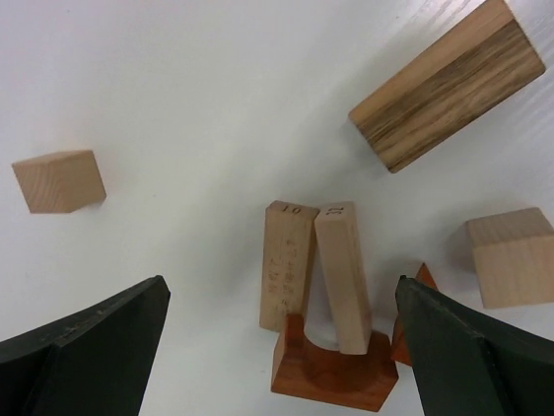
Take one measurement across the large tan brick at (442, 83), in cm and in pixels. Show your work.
Physical size ≈ 2.9 cm
Endpoints: (422, 52), (469, 123)
Size in the image = √((469 − 422)² + (123 − 52)²) = 85 px
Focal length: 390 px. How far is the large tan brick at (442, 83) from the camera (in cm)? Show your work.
Distance from the camera = focal length × physical size ÷ size in the image = 390 × 2.9 ÷ 85 = 13.3 cm
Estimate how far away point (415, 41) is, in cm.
15.4
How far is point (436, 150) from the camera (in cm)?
16.8
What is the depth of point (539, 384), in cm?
6.1
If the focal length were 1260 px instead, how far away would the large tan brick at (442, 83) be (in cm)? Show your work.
Distance from the camera = focal length × physical size ÷ size in the image = 1260 × 2.9 ÷ 85 = 43.0 cm
